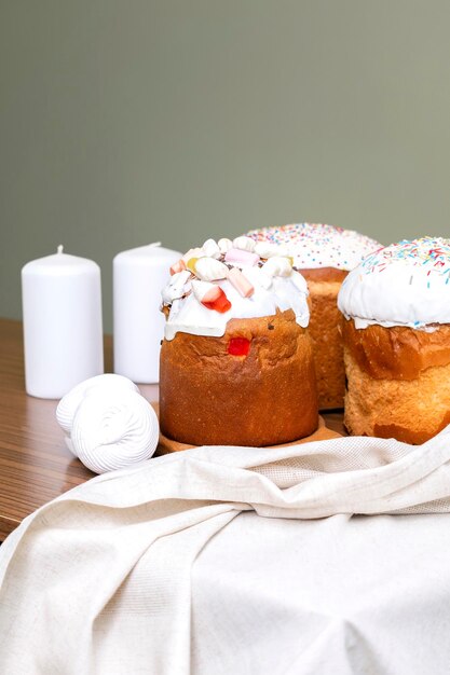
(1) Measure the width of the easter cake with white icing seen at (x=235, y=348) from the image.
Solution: Around 0.097 metres
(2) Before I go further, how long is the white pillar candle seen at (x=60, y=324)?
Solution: Around 0.120 metres
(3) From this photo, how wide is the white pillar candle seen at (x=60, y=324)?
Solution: Around 0.061 metres
